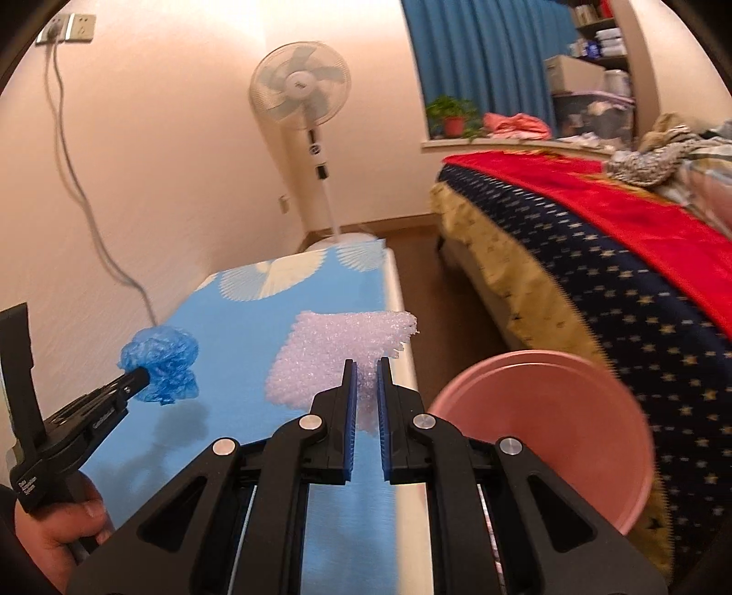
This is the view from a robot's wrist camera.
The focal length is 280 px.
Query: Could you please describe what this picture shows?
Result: A black gripper reaches over a blue-covered table holding a piece of bubble wrap, with a pink basin, a bed and a standing fan in the room.
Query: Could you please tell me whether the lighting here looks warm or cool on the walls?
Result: Warm, with a soft glow
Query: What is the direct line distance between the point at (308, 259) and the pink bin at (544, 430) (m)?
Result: 0.55 m.
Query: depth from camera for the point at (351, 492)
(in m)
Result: 0.19 m.
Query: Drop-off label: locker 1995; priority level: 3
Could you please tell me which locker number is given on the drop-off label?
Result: The drop-off label gives locker 1995.
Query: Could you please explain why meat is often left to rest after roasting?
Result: Resting helps the meat keep its juices when it is cut.
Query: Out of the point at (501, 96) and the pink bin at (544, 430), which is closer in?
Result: The pink bin at (544, 430).
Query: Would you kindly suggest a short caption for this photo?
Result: Gripper in a colourful bedroom
